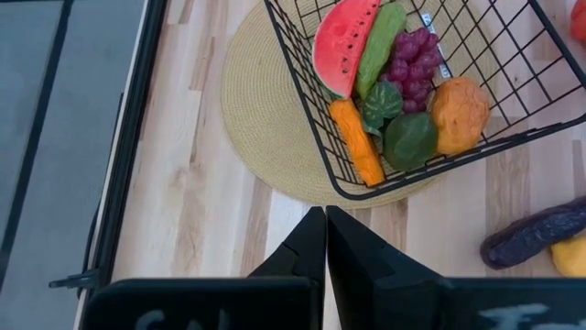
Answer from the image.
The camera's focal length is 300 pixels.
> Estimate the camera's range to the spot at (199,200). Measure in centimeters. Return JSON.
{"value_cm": 42.3}
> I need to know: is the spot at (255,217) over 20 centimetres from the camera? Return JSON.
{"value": true}
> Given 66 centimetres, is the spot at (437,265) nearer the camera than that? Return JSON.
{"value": true}
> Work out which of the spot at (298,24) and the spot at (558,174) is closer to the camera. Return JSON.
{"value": "spot at (558,174)"}
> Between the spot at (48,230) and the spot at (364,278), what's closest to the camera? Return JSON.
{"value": "spot at (364,278)"}
